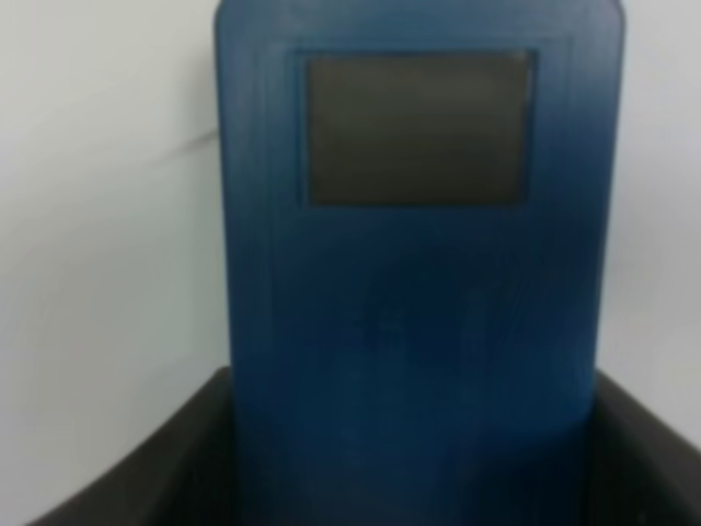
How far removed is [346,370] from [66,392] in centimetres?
7.0

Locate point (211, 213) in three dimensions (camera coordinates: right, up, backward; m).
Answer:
(-0.026, 0.009, -0.127)

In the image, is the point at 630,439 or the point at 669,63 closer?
the point at 630,439

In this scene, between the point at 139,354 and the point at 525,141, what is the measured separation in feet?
0.282

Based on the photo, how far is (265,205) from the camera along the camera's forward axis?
0.092 m

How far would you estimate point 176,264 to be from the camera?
129 millimetres

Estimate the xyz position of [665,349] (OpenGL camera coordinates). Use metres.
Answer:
(0.062, -0.017, -0.131)

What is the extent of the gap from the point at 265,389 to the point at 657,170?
84 mm

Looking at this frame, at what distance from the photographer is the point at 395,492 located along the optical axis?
100 millimetres

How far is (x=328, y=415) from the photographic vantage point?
0.098m

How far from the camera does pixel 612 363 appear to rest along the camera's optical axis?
0.133m

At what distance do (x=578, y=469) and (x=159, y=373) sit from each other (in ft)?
0.262

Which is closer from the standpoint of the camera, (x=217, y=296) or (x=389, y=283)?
(x=389, y=283)

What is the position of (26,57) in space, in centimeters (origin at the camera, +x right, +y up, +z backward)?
(-6.1, 3.8, -12.7)

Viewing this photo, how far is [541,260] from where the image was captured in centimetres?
9.2

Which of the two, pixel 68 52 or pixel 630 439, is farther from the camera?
pixel 68 52

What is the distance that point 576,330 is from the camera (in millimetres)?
94

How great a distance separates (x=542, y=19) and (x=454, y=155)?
0.020 metres

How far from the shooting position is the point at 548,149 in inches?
3.49

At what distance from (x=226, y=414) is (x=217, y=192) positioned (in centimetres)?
4.6

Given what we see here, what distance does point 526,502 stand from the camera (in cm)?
9.9
